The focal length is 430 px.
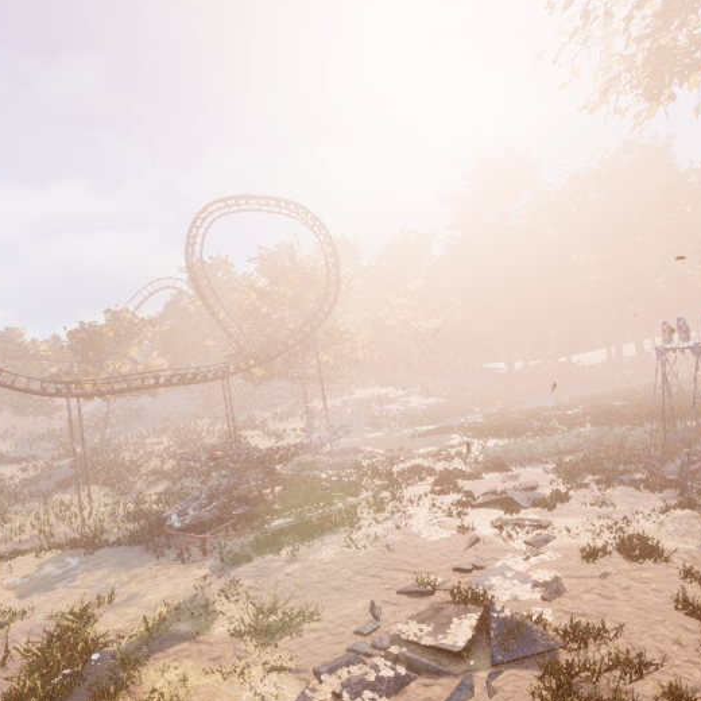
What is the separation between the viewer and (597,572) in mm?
12643

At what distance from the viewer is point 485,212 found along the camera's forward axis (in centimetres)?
7847

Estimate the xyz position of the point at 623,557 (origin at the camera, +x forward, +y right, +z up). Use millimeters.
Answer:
(13264, 8569, -6502)

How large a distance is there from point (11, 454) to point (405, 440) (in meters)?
44.5

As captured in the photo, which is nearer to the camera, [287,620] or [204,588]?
[287,620]

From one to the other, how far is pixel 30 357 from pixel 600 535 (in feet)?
229

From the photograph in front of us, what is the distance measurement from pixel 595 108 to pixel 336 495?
2725cm

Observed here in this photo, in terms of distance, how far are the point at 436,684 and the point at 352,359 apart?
3864 cm

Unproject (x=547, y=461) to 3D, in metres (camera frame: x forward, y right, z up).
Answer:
(26.65, 12.36, -6.99)

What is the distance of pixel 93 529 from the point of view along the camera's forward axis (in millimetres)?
25185

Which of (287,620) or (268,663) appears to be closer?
(268,663)

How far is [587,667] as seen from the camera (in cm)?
827

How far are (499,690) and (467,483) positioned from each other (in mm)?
16791

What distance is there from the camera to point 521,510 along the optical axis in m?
19.0

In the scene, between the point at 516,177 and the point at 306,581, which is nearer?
the point at 306,581

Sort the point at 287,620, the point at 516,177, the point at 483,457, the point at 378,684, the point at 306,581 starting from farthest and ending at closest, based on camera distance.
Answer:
the point at 516,177, the point at 483,457, the point at 306,581, the point at 287,620, the point at 378,684

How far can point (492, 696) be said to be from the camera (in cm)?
847

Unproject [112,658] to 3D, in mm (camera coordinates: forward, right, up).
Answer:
(11500, -6437, -8368)

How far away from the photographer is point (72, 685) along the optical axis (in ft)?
34.7

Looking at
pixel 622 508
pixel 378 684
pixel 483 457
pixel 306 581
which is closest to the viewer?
pixel 378 684

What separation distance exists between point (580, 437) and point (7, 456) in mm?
57391

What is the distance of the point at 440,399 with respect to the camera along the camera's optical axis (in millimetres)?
63056

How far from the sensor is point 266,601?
13783mm
